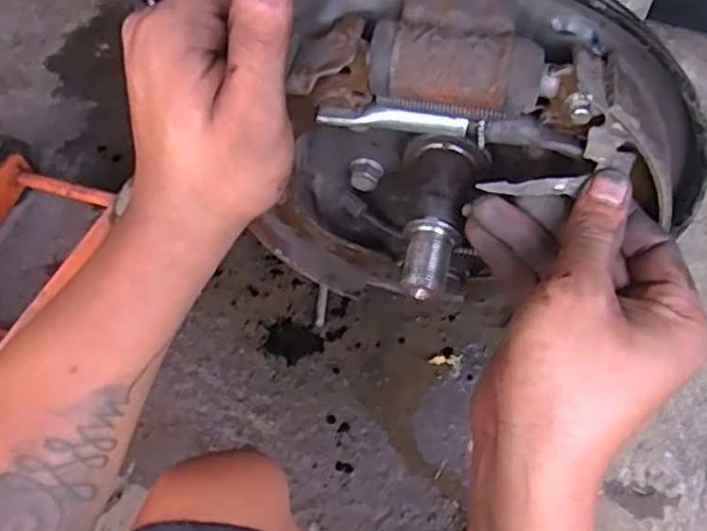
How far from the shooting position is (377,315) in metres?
0.837

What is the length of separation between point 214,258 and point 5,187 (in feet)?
2.421

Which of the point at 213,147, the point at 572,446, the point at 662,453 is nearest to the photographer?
the point at 572,446

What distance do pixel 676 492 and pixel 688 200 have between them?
0.533 metres

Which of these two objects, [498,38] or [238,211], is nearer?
[498,38]

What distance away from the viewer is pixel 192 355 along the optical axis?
0.844m

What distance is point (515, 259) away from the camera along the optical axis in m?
0.285

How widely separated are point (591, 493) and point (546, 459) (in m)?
0.023

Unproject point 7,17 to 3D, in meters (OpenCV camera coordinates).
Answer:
(-0.550, -0.399, 1.155)

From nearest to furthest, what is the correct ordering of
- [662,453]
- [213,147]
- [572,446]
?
[572,446]
[213,147]
[662,453]

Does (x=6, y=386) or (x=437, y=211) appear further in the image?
(x=437, y=211)

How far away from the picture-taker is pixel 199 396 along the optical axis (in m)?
0.817

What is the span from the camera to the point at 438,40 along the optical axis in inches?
9.69

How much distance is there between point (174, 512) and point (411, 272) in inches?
10.21

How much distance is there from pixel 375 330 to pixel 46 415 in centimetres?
58.7

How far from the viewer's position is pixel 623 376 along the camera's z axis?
0.776 feet

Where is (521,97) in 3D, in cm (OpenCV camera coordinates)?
(6.2, -6.1, 24.5)

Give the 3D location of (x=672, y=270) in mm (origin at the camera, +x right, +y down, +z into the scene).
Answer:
(126, 2, 260)

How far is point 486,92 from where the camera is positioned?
246 mm

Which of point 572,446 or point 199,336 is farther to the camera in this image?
point 199,336

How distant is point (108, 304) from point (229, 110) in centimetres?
8.9

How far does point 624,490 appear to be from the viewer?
2.361ft

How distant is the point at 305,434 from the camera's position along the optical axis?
0.779 metres
